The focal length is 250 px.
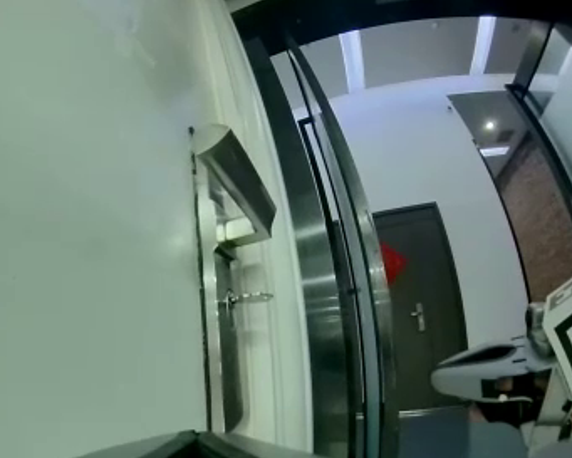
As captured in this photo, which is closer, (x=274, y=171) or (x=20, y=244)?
(x=20, y=244)

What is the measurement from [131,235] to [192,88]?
27.5cm

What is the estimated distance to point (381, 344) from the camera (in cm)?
53.3

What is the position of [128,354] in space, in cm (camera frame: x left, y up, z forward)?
(8.2, -6.6, 10.5)

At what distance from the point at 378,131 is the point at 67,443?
4257 mm

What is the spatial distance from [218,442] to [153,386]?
68 millimetres

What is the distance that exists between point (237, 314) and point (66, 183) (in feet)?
0.617

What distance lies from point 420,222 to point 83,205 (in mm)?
3603

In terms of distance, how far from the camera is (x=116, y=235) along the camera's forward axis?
0.125 meters

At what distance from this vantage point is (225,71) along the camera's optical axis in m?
0.458

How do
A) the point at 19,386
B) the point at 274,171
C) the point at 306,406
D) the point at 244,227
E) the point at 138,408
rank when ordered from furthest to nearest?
the point at 274,171 > the point at 306,406 > the point at 244,227 > the point at 138,408 > the point at 19,386

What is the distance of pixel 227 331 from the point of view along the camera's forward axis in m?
0.206

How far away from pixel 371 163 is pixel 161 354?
3826 millimetres

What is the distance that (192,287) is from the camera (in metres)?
0.189

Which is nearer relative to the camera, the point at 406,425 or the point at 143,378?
the point at 143,378

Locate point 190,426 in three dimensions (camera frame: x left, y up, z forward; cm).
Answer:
(5.9, -13.8, 13.3)

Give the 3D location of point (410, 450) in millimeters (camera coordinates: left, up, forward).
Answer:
(-1208, -1684, 1653)

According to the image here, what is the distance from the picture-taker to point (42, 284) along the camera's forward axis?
71 mm

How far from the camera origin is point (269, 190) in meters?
0.384

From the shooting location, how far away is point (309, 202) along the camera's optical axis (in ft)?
2.196

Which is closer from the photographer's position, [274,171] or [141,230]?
[141,230]

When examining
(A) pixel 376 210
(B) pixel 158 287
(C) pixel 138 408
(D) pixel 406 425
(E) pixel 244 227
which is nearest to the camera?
(C) pixel 138 408

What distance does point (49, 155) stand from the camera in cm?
9.3
